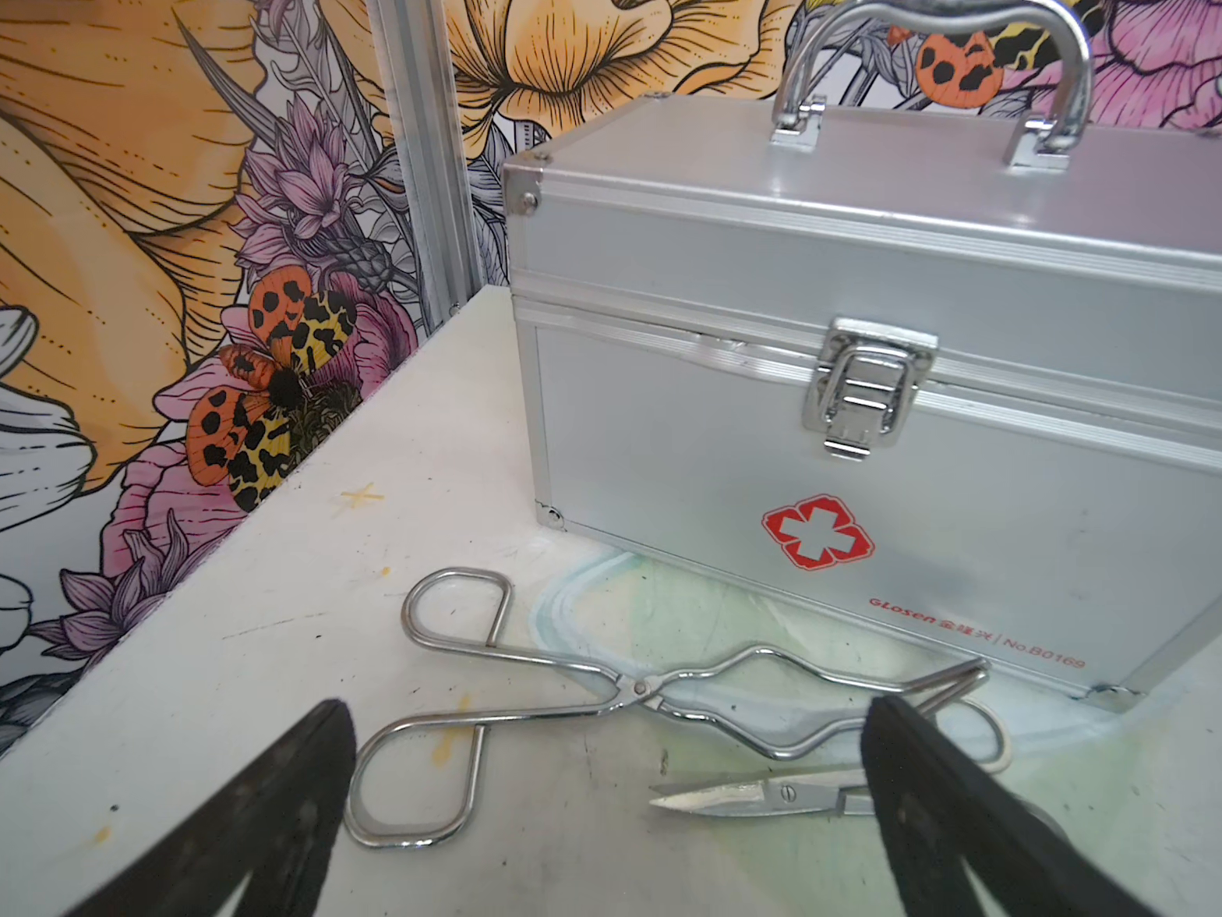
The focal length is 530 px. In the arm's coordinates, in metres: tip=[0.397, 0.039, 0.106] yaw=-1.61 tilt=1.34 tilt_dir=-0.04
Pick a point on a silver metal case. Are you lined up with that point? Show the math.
Silver metal case: at (1018, 388)
Going straight down, the gripper lands at: (613, 886)
Offset right in the picture ≈ 0.115 m
Offset up in the picture ≈ 0.081 m
Picture right, in the arm's axes = (cos(yaw), sin(yaw)) = (cos(-1.61), sin(-1.61)) = (-0.039, -0.999)
Picture up, in the arm's axes = (-sin(yaw), cos(yaw)) = (0.999, -0.039)
Move = offset right × picture right + offset up × picture up = 0.115 × (-0.039, -0.999) + 0.081 × (0.999, -0.039) = (0.076, -0.118) m
Target = tip + move = (0.397, 0.039) + (0.076, -0.118) = (0.473, -0.079) m
Distance to move = √(0.076² + (-0.118)²) = 0.140 m
Lined up (within 0.02 m)? 0.140 ≥ 0.02, so no
